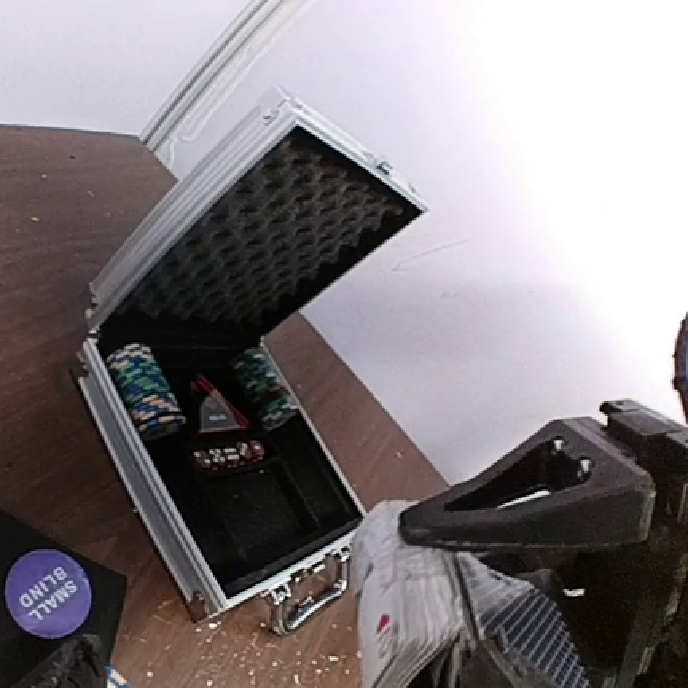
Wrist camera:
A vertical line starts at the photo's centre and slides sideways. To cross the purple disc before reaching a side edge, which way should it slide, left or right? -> left
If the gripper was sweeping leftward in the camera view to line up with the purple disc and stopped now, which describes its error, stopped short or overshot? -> stopped short
